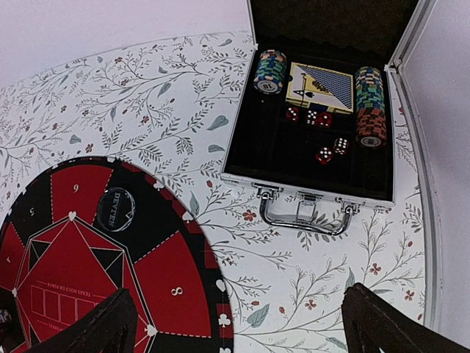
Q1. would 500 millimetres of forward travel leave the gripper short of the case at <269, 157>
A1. No

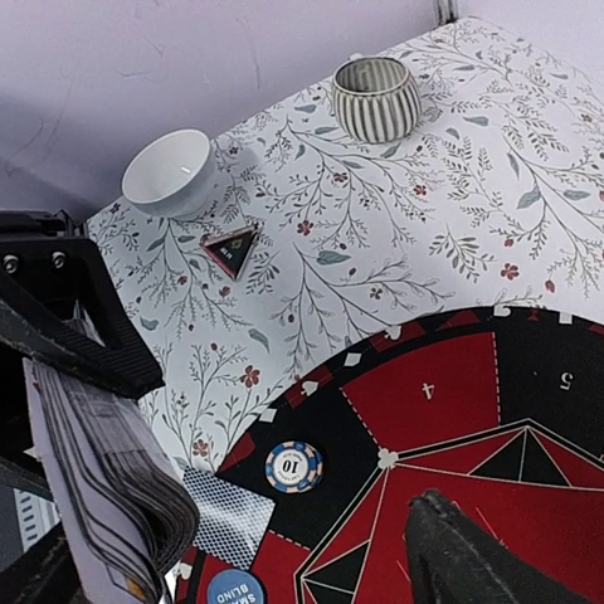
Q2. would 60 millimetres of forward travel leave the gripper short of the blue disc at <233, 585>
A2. Yes

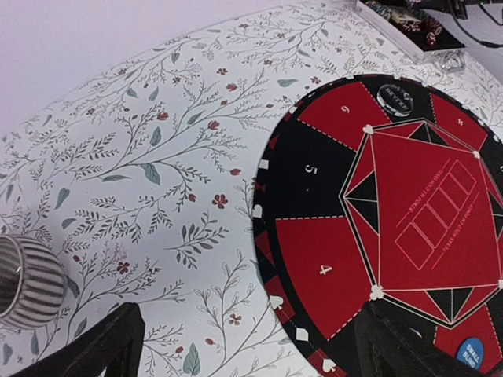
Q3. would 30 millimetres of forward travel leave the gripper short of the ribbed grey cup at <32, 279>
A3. Yes

